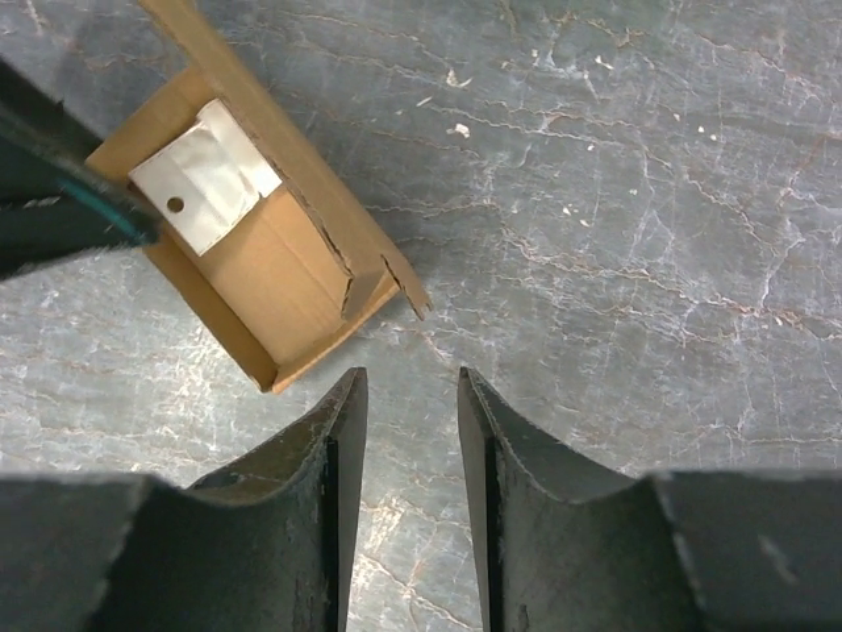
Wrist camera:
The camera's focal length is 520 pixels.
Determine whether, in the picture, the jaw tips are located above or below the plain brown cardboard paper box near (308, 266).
below
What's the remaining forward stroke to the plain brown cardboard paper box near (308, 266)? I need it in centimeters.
approximately 9.8 cm
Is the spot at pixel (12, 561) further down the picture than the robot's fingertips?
yes
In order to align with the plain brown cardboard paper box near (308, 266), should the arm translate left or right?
left
